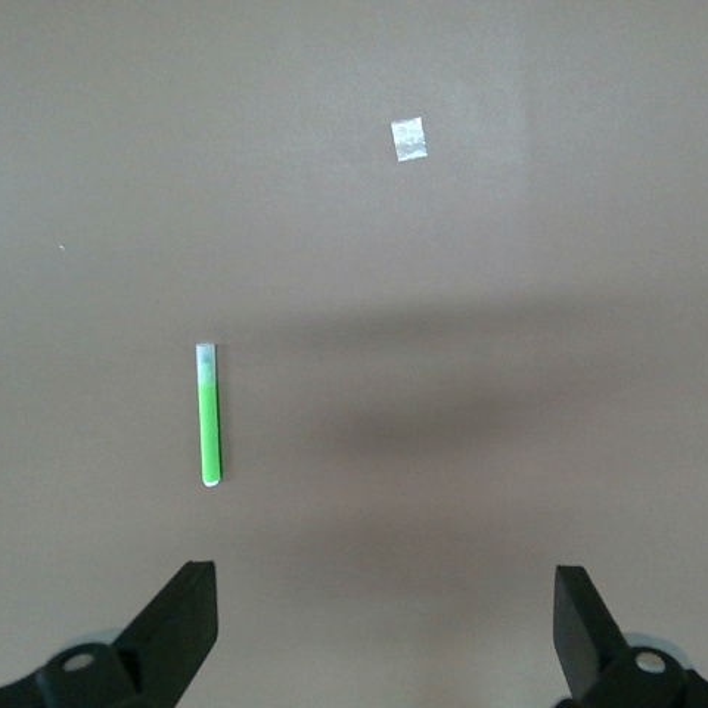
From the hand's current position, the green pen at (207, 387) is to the left.
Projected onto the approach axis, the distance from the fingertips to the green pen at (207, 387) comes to 34.0 cm.
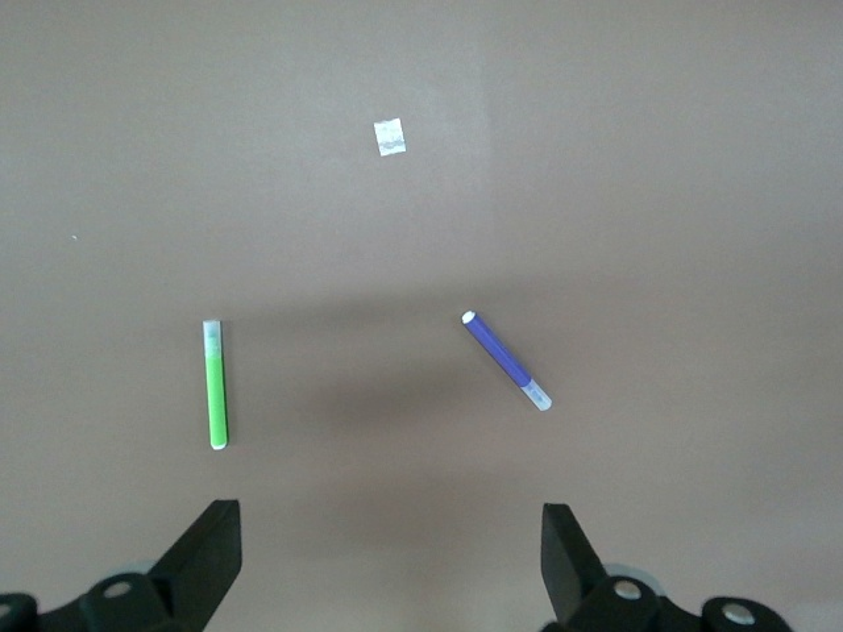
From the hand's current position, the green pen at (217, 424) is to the left.
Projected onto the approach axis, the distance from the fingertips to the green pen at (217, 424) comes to 34.2 cm.
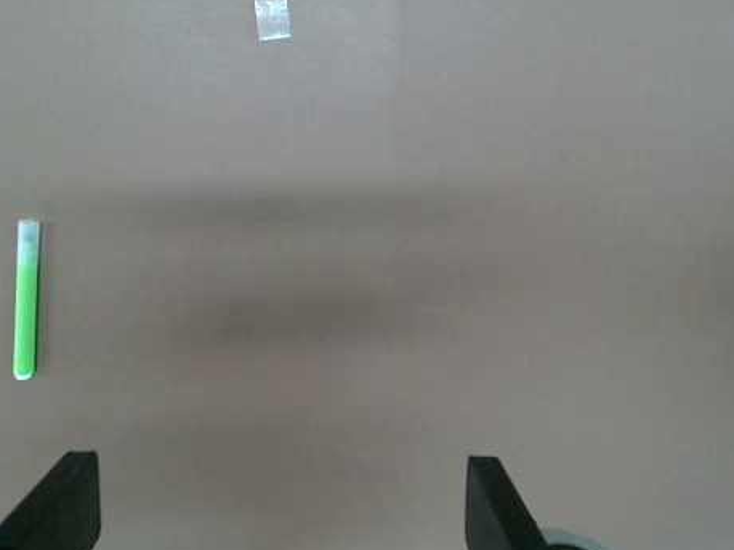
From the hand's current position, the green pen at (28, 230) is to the left.
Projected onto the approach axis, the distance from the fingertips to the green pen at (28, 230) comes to 32.4 cm.
